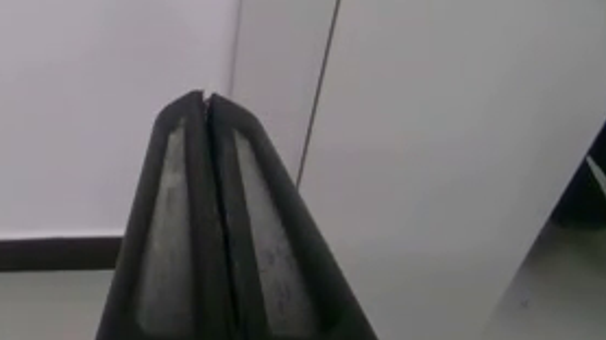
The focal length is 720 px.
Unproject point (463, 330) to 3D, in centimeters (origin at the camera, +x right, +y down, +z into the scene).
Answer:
(18.7, 19.5, 93.4)

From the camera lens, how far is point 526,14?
60.1 centimetres

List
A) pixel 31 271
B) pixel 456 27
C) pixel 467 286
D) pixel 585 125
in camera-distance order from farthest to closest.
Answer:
pixel 31 271, pixel 467 286, pixel 585 125, pixel 456 27

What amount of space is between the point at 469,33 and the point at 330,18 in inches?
4.66

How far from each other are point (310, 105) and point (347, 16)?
0.091m

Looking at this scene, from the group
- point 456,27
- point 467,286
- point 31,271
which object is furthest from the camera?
point 31,271

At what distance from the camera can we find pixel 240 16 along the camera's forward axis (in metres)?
0.864

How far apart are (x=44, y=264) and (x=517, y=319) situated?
0.707m

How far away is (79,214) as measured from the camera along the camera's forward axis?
3.477 feet

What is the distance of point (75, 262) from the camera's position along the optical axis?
1.117 metres

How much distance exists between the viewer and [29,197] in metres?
1.011

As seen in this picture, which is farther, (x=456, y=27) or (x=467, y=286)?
(x=467, y=286)

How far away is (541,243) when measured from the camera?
116.0cm

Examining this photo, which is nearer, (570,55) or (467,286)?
(570,55)

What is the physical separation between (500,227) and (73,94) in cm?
53.7

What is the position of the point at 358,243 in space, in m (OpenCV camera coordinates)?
(0.051, 0.074, 0.759)

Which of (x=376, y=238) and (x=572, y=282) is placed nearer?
(x=376, y=238)

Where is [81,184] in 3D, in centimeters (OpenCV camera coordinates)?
(-32.9, 2.2, 101.9)

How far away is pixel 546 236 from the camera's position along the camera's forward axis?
1163 mm

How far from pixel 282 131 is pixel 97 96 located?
1.138 ft

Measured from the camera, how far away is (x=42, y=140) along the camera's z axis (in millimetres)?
947

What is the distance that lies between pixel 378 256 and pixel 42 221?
0.546m

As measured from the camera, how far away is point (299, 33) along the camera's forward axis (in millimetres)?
631
